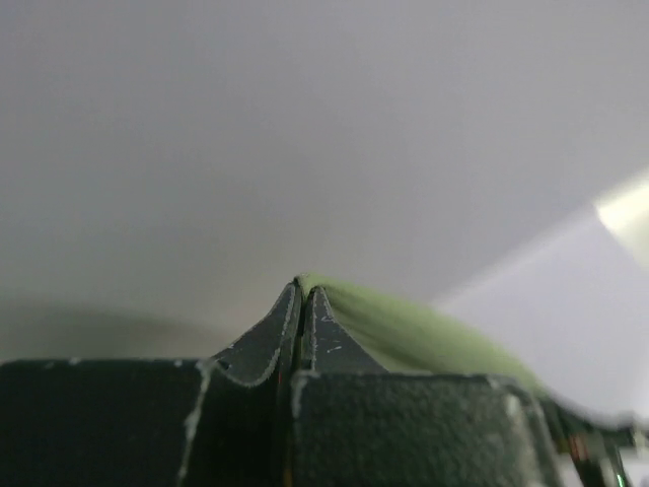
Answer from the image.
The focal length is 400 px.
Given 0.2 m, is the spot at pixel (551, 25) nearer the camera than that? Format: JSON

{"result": false}

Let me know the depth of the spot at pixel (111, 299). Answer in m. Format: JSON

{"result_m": 0.436}

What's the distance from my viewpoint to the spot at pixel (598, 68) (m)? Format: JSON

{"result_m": 0.402}

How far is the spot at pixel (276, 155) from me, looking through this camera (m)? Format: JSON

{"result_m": 0.349}

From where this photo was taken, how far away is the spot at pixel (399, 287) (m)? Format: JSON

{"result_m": 0.666}

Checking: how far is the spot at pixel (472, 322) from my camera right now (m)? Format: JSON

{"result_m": 0.941}

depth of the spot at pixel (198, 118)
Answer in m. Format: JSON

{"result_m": 0.292}

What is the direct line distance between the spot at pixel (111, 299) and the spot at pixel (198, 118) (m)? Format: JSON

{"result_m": 0.254}

